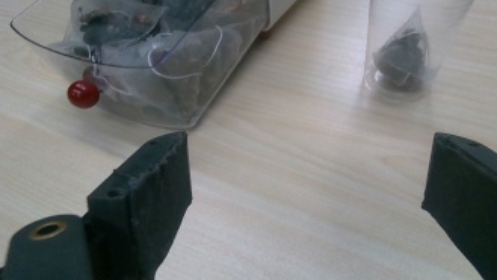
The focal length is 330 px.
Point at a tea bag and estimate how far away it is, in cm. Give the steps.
Position in the image: (401, 62)
Opposite edges: (385, 80), (427, 38)
Apparent size = sqrt((427 - 385)^2 + (80 - 38)^2) = 59 px
True size: about 3.9 cm
Distance from the camera = focal length * true size / apparent size = 330 * 3.9 / 59 = 21.8 cm
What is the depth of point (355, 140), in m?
0.21
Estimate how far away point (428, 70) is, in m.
0.21
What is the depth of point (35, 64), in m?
0.28
